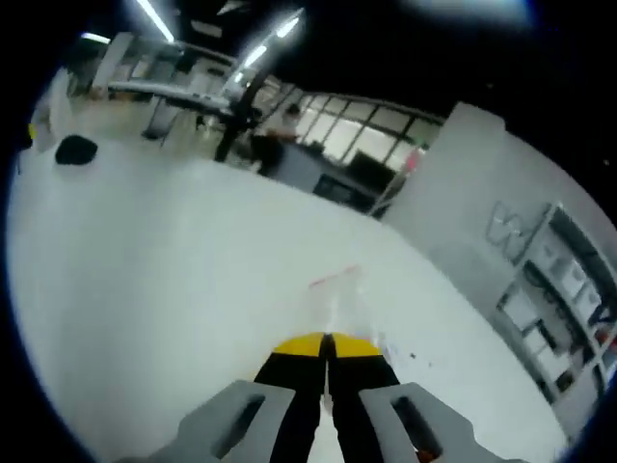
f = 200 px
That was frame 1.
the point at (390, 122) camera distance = 3.3 m
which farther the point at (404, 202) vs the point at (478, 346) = the point at (404, 202)
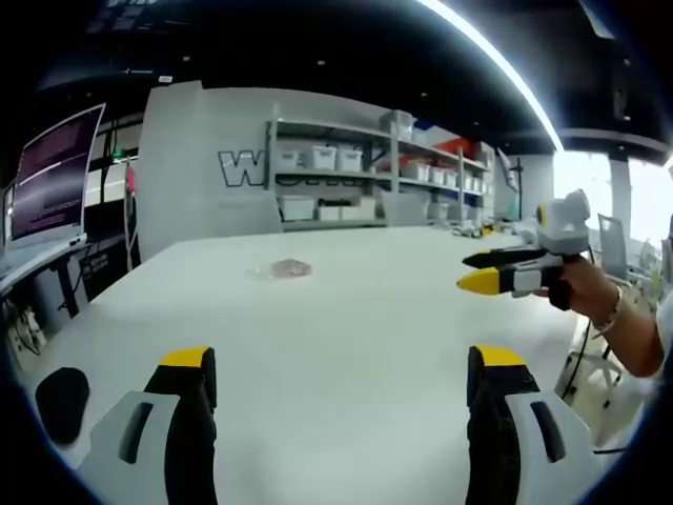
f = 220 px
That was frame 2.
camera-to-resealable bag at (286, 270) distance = 0.5 m
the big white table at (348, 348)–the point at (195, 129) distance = 3.0 m
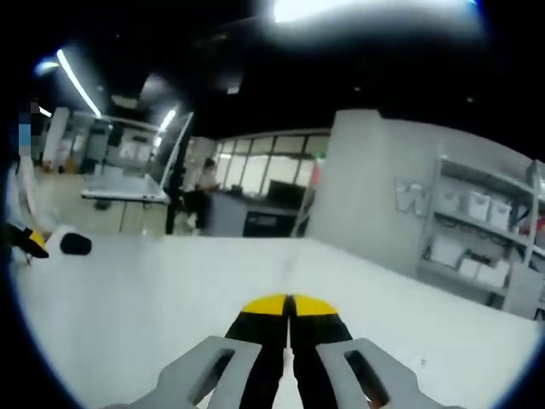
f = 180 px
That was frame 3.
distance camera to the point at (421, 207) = 1.9 m
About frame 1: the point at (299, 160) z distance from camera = 2.1 m
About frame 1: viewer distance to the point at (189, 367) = 0.1 m
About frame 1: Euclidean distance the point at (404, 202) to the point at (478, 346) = 2.3 m
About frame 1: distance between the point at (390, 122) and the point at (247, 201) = 3.9 m
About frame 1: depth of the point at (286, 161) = 2.2 m
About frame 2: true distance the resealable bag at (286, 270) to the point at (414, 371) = 0.4 m
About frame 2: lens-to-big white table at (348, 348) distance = 0.2 m
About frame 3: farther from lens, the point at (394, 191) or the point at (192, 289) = the point at (394, 191)
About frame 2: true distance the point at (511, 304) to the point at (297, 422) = 0.4 m
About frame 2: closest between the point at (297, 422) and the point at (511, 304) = the point at (297, 422)
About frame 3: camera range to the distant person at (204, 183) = 2.6 m
